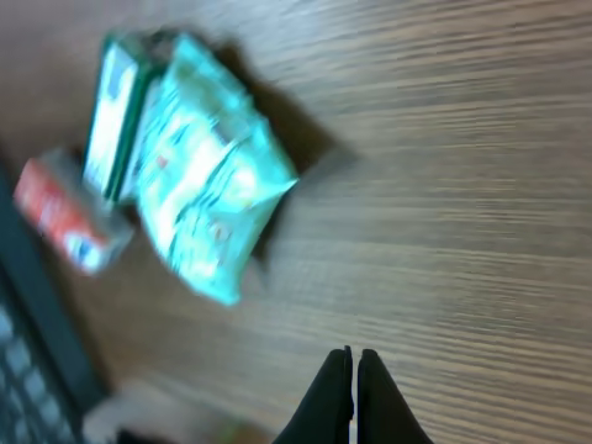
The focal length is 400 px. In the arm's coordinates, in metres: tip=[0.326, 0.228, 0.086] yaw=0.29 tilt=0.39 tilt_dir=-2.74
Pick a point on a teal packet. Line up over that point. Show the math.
Teal packet: at (204, 202)
Spot straight below the gripper: (441, 205)
Gap right in the image ≈ -0.106 m
Gap up in the image ≈ -0.005 m
Image right, in the arm's axes = (cos(yaw), sin(yaw)) = (cos(0.29), sin(0.29)) = (0.958, 0.286)
Image up, in the arm's axes = (-sin(yaw), cos(yaw)) = (-0.286, 0.958)
Move = gap right × image right + gap up × image up = -0.106 × (0.958, 0.286) + (-0.005) × (-0.286, 0.958) = (-0.100, -0.035) m
Goal = tip + move = (0.326, 0.228) + (-0.100, -0.035) = (0.226, 0.193) m
Distance to move = √((-0.100)² + (-0.035)²) = 0.106 m
Lined up already (within 0.02 m)? 0.106 ≥ 0.02, so no
